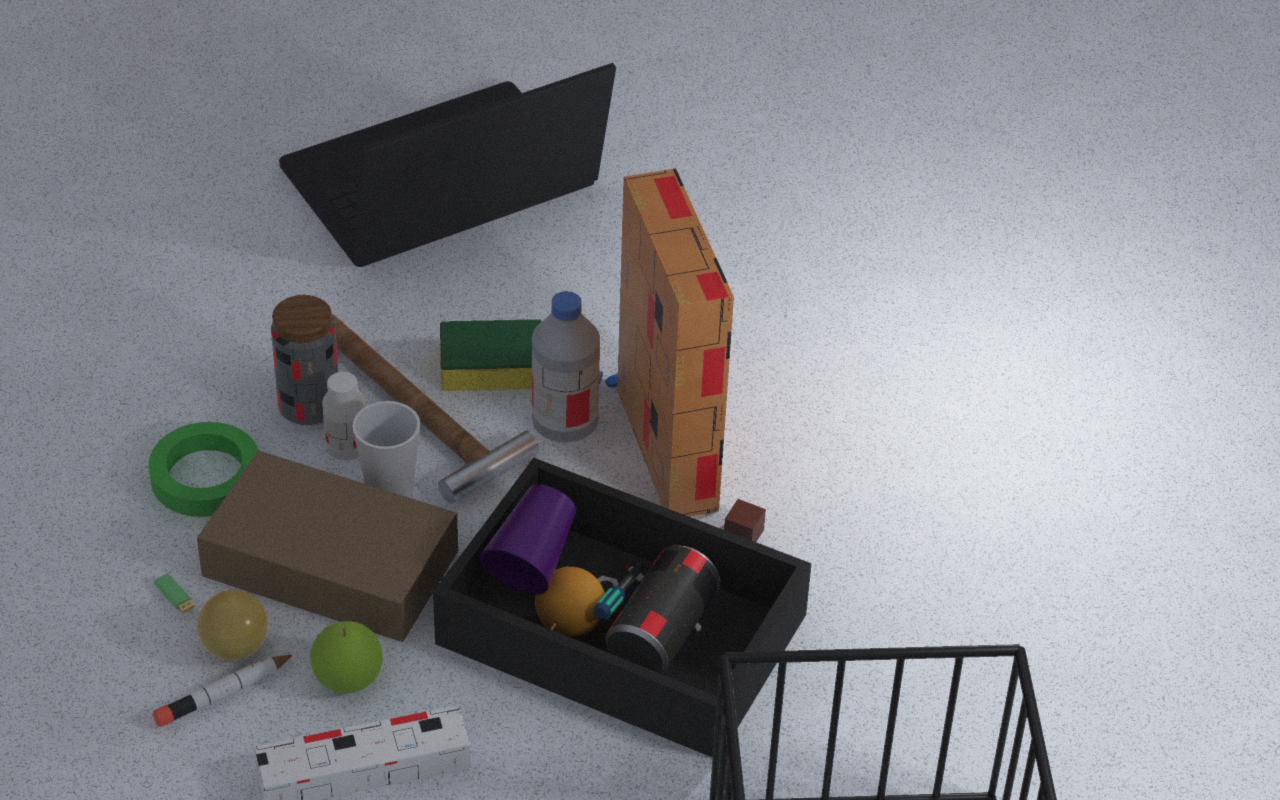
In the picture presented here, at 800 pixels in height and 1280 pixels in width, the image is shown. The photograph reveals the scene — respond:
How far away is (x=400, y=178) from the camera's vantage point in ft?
9.409

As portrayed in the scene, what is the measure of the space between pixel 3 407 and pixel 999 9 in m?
1.325

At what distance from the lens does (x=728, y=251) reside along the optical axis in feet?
9.825

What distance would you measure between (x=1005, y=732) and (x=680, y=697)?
29.6 centimetres

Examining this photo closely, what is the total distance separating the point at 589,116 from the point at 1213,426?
0.752 m

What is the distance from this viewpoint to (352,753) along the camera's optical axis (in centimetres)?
243.6

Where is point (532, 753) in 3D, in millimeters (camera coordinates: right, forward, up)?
(-99, 2486, -326)

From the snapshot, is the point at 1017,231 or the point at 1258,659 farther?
the point at 1017,231

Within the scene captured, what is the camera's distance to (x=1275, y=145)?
3156 mm

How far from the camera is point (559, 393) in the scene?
2.726 metres

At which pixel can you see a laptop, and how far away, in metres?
(455, 164), 2.900 metres

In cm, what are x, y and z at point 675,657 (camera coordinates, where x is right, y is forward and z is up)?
(3.4, 256.9, -24.6)

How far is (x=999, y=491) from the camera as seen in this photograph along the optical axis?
8.995 feet

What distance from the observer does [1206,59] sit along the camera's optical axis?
10.732ft

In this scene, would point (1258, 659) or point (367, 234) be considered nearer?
point (1258, 659)

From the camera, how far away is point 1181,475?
9.072 feet

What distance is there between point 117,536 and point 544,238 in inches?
24.32

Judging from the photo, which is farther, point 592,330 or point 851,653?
point 592,330

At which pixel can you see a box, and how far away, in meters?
(329, 545), 2.587 meters
